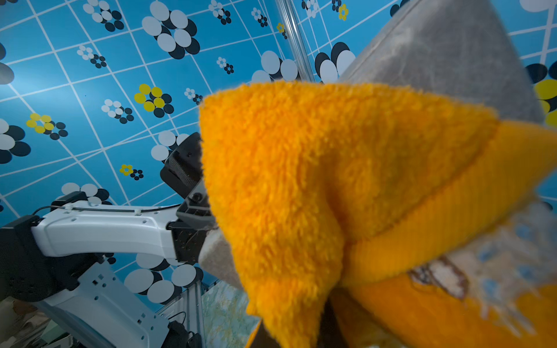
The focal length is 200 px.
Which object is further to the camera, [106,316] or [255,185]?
[106,316]

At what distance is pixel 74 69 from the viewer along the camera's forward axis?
1.708ft

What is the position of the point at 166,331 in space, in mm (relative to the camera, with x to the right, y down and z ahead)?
(-259, 316, 408)

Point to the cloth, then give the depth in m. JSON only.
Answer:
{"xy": [301, 180], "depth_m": 0.049}

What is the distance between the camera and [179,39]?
616 mm

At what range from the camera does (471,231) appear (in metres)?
0.049

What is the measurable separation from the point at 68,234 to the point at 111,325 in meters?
0.172

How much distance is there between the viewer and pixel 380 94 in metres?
0.049

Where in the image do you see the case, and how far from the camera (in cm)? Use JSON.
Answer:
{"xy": [446, 54], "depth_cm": 6.0}

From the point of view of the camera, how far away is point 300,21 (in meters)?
0.734

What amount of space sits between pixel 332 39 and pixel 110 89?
695mm

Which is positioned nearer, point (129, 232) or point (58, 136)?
point (129, 232)

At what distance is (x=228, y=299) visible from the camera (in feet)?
1.970

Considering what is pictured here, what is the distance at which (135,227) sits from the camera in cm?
26.1

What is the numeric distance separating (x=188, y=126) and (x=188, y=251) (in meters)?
0.511

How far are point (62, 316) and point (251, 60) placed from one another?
0.755 metres

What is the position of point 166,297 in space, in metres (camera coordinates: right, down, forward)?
(-0.416, 0.402, 0.658)

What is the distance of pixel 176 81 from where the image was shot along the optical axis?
2.063 ft

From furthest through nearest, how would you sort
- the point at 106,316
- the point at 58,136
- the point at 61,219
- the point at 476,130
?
the point at 58,136 > the point at 106,316 > the point at 61,219 > the point at 476,130
